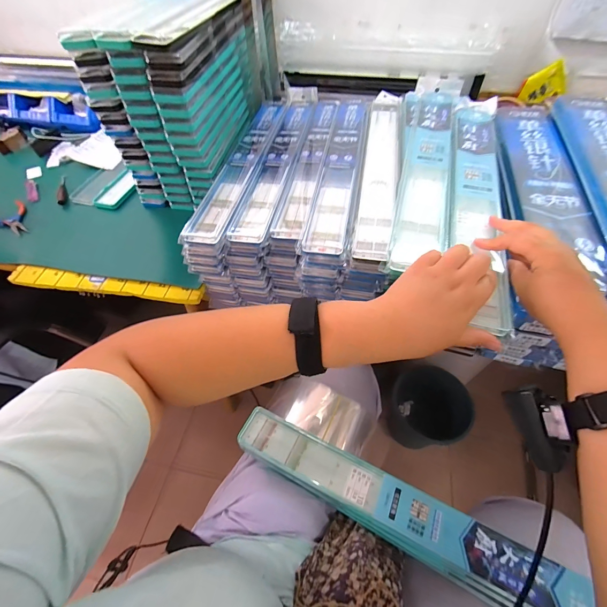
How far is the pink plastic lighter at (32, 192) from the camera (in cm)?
68.0
